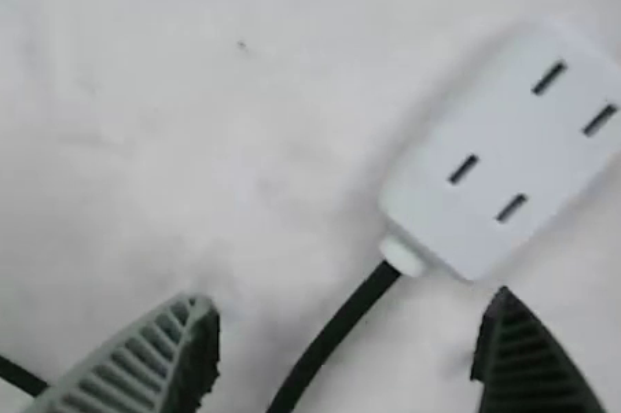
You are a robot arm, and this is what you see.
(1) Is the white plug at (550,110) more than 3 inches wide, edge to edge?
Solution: nope
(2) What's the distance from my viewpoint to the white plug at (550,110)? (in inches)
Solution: 5.1 inches
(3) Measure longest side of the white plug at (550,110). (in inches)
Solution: 2.4 inches
